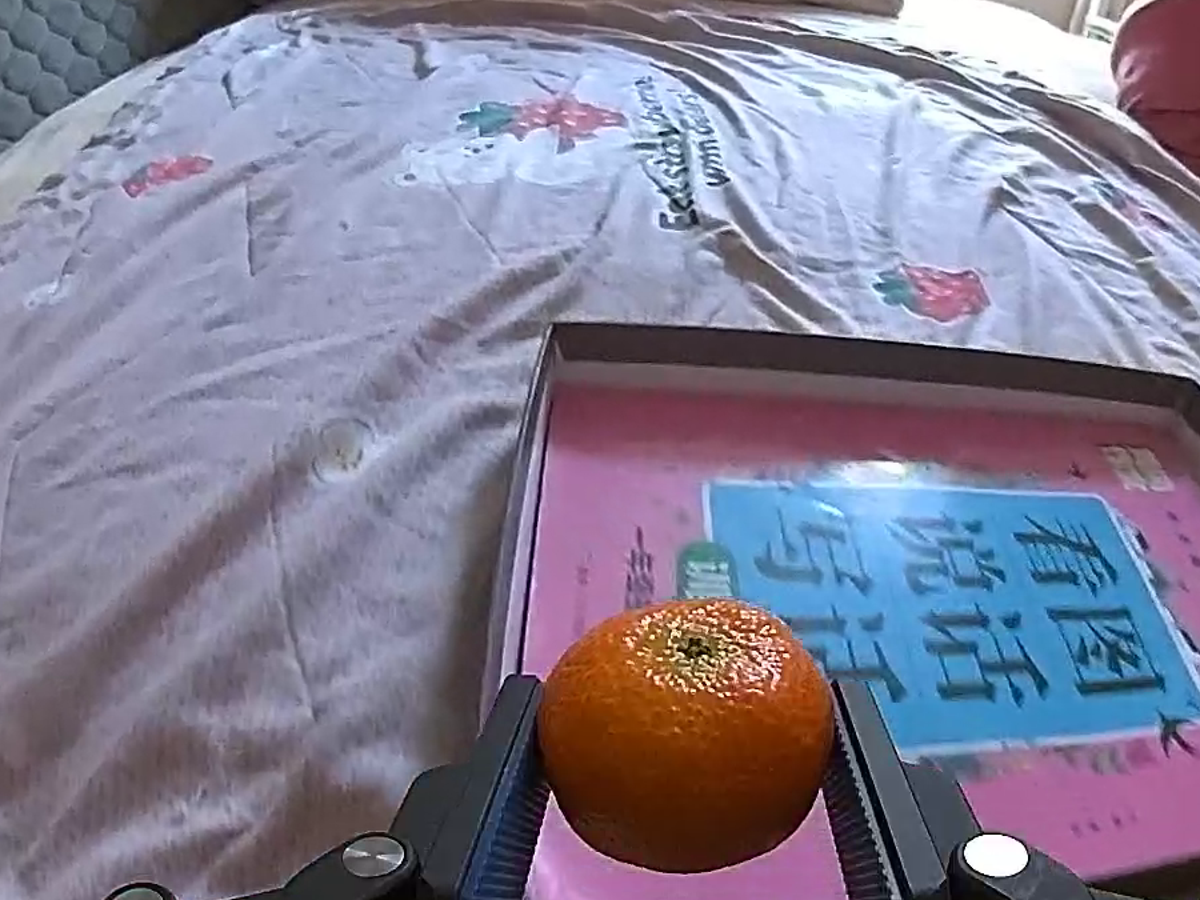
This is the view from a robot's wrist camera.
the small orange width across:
37mm.
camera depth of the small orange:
96mm.
